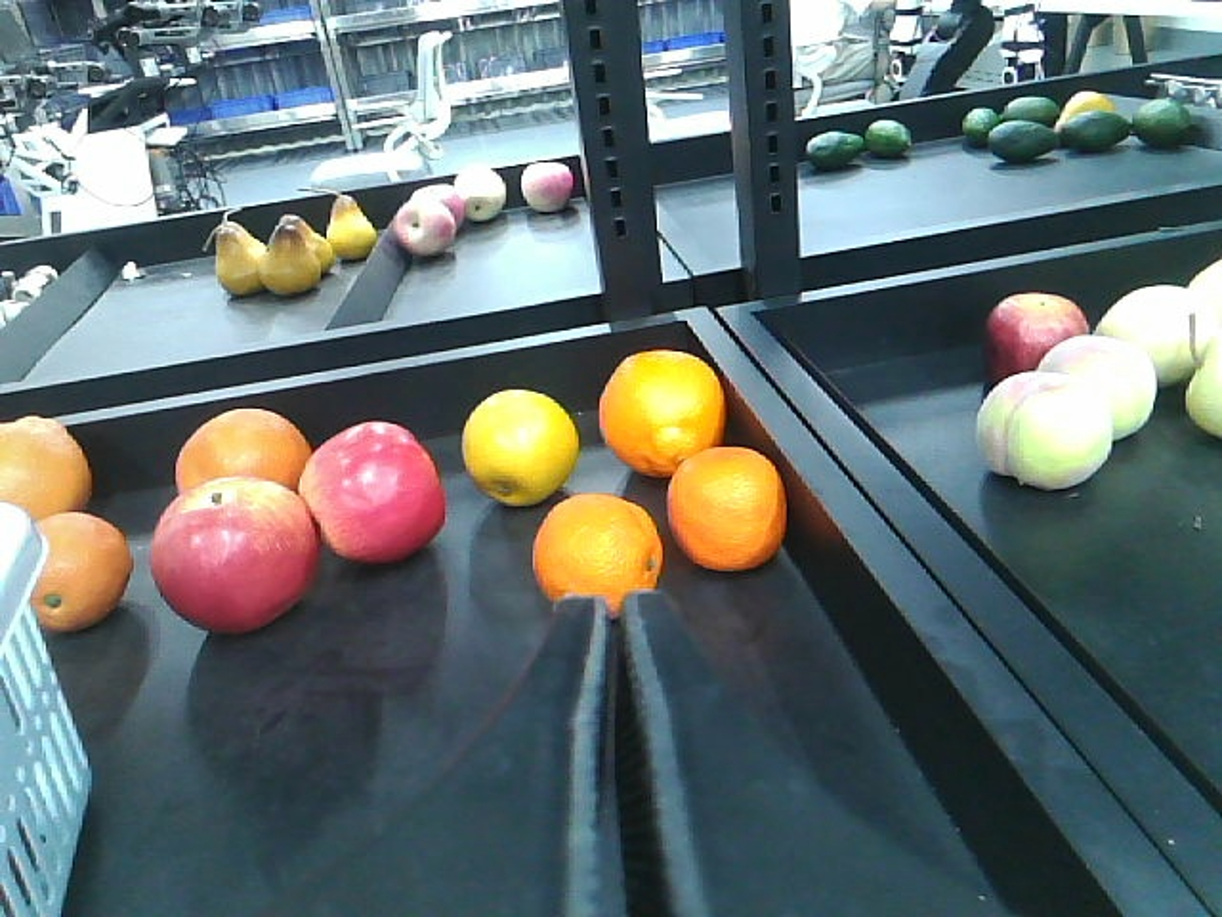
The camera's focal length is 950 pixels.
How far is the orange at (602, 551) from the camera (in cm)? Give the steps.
True size: about 7.4 cm
Opposite edges: (537, 535), (661, 567)
Size in pixels = sqrt((661 - 537)^2 + (567 - 535)^2) = 128 px
Depth = focal length * true size / size in pixels = 950 * 7.4 / 128 = 54.9 cm
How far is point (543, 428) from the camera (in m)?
0.665
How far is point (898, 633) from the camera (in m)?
0.434
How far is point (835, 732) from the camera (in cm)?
46.1
